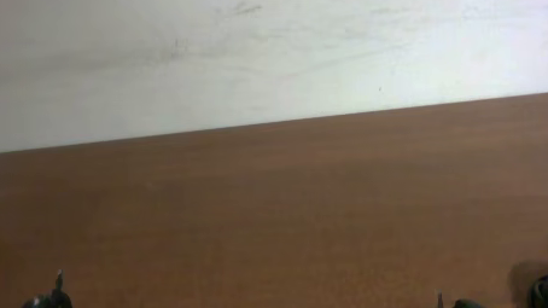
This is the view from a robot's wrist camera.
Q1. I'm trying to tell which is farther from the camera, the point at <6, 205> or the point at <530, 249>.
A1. point at <6, 205>

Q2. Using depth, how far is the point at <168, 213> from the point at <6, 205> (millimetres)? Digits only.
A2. 231

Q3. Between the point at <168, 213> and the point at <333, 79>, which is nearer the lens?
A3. point at <168, 213>

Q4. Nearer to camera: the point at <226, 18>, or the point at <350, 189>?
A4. point at <350, 189>

